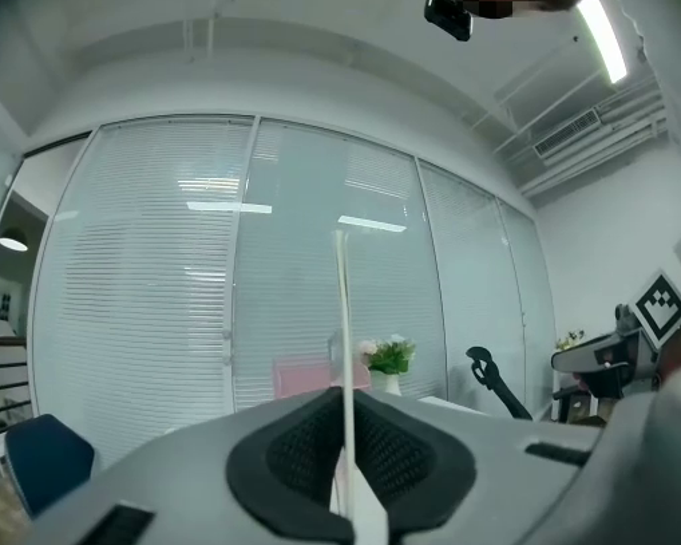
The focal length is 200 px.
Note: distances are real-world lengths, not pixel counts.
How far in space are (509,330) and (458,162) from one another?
1.655 meters

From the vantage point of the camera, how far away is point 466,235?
1410 mm

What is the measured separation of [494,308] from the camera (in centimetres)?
131.7

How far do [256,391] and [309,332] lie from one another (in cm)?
31.5

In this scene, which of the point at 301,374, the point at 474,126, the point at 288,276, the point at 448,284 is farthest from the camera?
the point at 474,126

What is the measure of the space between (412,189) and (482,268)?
0.808 meters

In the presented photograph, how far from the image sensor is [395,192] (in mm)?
1228

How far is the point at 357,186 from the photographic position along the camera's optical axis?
112.7 centimetres

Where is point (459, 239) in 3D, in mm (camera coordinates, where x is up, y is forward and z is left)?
(261, 1356, -870)

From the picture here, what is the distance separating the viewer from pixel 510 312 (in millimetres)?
1409

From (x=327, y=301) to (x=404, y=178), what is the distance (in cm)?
102.5

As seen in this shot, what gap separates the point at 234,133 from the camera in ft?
3.186

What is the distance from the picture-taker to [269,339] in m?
0.736

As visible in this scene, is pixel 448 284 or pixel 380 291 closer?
pixel 380 291

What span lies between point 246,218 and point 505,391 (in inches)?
54.93

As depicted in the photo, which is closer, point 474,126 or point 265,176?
point 265,176

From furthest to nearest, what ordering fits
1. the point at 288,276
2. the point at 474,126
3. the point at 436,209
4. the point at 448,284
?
the point at 474,126
the point at 436,209
the point at 448,284
the point at 288,276

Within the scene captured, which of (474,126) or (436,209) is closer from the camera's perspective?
(436,209)

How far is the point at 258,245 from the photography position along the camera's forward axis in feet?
2.734

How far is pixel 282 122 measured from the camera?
1097 millimetres

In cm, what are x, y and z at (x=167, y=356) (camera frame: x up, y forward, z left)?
(-30.1, 58.6, 65.5)

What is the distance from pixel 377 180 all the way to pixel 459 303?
93.2 centimetres

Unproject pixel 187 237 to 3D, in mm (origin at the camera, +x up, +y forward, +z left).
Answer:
(160, 743, 642)
